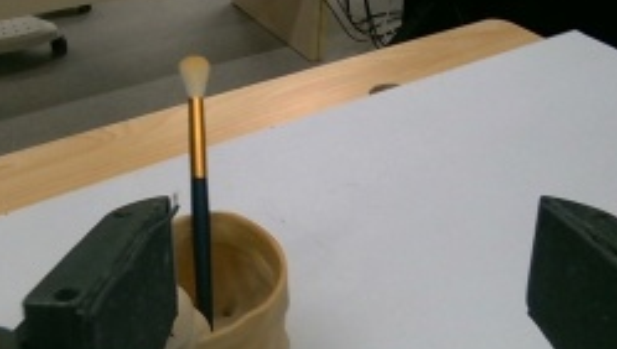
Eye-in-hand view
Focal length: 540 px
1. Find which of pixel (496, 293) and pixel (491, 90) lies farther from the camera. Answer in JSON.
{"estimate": "pixel (491, 90)"}
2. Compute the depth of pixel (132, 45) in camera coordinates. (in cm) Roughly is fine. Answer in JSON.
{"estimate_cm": 179}
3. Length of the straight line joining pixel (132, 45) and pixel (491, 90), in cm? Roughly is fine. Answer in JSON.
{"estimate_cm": 154}
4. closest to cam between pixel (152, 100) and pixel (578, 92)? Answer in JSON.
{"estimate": "pixel (578, 92)"}
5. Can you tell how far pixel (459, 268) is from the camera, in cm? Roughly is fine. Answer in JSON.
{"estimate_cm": 33}
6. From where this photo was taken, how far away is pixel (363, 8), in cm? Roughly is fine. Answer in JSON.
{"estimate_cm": 196}
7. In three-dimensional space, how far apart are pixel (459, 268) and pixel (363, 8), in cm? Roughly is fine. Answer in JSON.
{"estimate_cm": 176}
